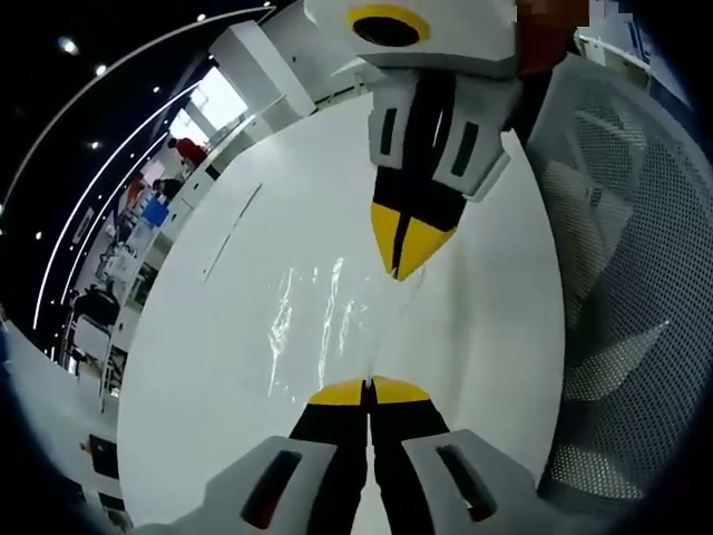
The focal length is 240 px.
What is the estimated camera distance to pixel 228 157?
8.946ft

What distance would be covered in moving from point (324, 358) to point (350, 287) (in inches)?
3.24

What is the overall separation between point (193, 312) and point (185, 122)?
6954 millimetres

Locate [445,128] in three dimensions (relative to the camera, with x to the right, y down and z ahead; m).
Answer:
(0.044, -0.075, 0.106)

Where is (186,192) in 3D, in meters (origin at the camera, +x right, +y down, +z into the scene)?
(-1.935, -0.832, 1.967)

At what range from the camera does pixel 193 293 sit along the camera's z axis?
437 mm

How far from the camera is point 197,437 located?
226mm

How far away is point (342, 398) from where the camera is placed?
0.282 ft

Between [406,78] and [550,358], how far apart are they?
0.716 ft

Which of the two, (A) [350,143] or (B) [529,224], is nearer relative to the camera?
(B) [529,224]

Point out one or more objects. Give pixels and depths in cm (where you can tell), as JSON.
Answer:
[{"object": "white table", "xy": [223, 334], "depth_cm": 31.4}, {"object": "clear plastic zip bag", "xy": [323, 318]}]

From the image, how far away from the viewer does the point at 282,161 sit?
0.60 metres

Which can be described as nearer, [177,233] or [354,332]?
[354,332]

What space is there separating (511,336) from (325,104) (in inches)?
199.82

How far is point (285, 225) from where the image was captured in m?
0.39

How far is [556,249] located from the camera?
17.5 centimetres

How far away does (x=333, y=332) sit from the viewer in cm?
23.6

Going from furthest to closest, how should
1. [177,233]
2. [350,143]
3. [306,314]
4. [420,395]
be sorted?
[177,233], [350,143], [306,314], [420,395]
